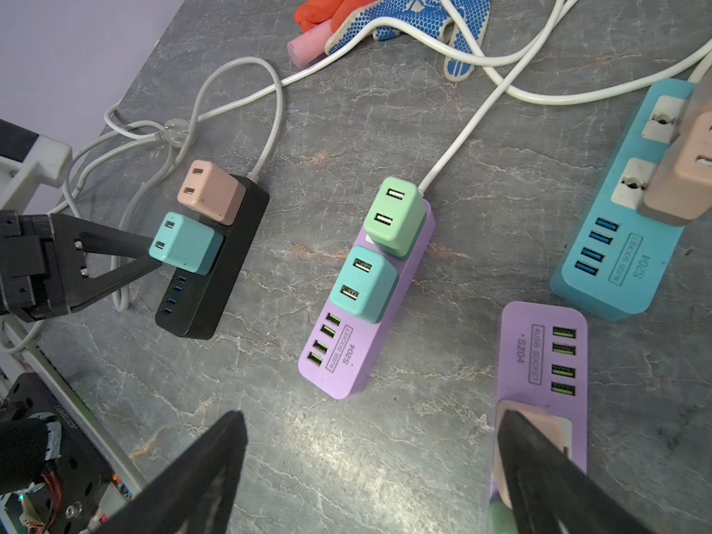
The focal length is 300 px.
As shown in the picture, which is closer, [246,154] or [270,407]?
[270,407]

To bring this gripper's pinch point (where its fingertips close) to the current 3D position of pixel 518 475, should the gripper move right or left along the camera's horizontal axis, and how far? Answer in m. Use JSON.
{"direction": "right", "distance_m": 0.041}

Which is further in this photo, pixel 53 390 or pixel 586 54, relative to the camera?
pixel 53 390

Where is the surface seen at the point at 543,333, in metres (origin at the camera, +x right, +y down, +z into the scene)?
(0.120, 0.040, 0.186)

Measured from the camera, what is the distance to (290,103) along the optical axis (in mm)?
366

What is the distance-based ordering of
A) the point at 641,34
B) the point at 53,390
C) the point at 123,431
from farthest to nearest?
the point at 53,390 > the point at 123,431 > the point at 641,34

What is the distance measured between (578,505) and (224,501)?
87 millimetres

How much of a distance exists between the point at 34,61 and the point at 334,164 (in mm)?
509

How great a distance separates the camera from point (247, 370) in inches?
11.51

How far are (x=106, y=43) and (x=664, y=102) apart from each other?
0.745m

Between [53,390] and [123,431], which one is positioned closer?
[123,431]

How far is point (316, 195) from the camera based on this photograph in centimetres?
31.6

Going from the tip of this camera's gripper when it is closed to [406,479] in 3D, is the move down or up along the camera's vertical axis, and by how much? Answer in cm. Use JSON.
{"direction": "down", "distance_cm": 9.7}

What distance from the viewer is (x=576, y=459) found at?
0.166 m

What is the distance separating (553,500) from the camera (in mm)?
67

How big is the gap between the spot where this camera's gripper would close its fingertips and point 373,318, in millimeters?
112

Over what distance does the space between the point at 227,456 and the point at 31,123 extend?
25.91 inches

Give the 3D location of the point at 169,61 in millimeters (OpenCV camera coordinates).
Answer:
(-297, -310, 489)

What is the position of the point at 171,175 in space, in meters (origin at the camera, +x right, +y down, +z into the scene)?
(-0.243, -0.115, 0.410)

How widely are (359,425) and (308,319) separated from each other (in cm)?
9.5

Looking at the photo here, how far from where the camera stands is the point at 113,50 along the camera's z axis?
0.521 metres

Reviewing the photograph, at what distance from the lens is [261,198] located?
0.326 metres

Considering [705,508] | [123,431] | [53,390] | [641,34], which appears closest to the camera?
[705,508]

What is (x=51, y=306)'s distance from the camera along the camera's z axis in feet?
0.780

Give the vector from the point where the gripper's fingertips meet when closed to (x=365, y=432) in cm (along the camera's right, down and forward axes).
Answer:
(0.4, 7.3, 14.4)

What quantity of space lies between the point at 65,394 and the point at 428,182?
1.504ft

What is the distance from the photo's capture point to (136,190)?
42.9 centimetres
